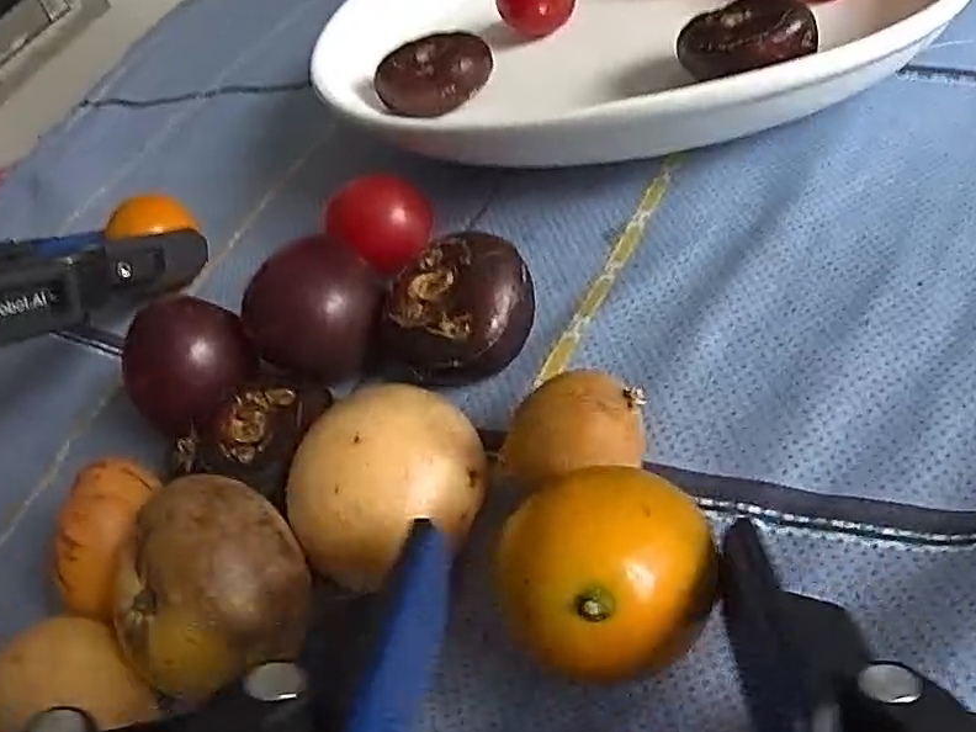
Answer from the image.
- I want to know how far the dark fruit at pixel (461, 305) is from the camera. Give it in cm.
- 17.4cm or so.
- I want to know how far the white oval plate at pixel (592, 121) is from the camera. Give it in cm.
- 17.7cm or so.
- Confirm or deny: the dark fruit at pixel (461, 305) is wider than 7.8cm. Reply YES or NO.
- NO.
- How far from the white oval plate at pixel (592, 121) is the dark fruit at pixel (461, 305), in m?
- Roughly 0.054m.
